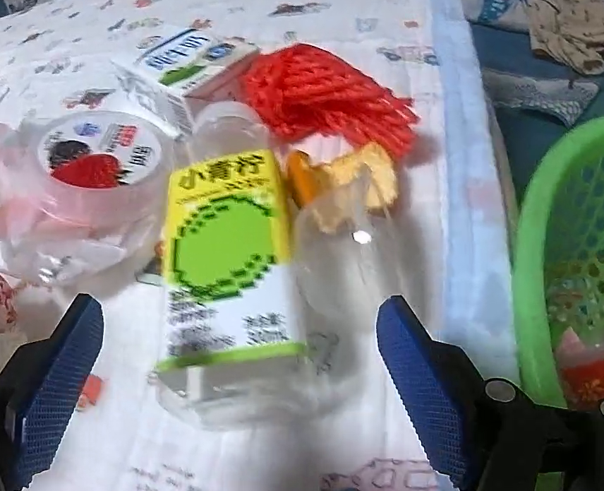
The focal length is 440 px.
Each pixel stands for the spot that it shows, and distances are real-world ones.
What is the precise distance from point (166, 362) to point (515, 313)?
0.137m

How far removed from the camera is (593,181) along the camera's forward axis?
0.779ft

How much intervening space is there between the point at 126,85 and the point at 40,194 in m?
0.136

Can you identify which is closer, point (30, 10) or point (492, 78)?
point (30, 10)

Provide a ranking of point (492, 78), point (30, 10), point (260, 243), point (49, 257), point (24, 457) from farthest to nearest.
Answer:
point (492, 78), point (30, 10), point (49, 257), point (260, 243), point (24, 457)

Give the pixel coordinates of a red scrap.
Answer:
[596, 367]

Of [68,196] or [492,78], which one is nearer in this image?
[68,196]

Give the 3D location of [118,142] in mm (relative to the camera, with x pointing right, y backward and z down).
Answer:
(-108, -235, -60)

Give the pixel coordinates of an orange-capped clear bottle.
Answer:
(335, 212)

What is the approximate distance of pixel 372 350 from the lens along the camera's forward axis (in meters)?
0.180

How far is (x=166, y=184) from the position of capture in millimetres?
234

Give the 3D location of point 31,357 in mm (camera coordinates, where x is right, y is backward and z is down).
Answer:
(-57, -79, 26)

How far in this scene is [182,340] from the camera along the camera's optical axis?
144 mm

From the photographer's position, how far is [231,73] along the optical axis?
0.826 ft

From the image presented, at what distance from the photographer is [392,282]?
0.638 feet

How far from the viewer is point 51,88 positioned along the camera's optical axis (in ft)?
1.170

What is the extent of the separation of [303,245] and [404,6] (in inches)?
12.03

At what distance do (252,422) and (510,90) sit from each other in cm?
77.0

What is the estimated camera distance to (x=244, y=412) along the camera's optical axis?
6.23 inches

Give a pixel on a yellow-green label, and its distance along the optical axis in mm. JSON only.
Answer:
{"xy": [229, 268], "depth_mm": 159}
